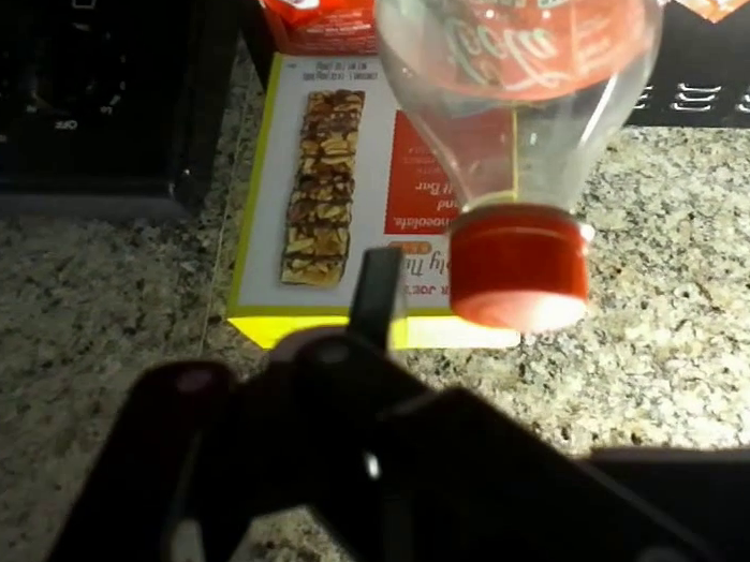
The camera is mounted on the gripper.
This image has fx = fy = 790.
Reading the image line by line, starting at the top like a page of text, which of the red cap @ (518, 242) or the bottle @ (518, 14) comes earlier?
[1] the bottle [2] the red cap
Answer: [1] the bottle
Moving your eyes upward from the bottom of the picture, which do you hit first: the bottle @ (518, 14) or the red cap @ (518, 242)?
[1] the red cap [2] the bottle
Answer: [1] the red cap
Reading the photo left to right like a line of English text, do you come to the red cap @ (518, 242) before or after the photo's centre?
[1] before [2] after
Answer: [2] after
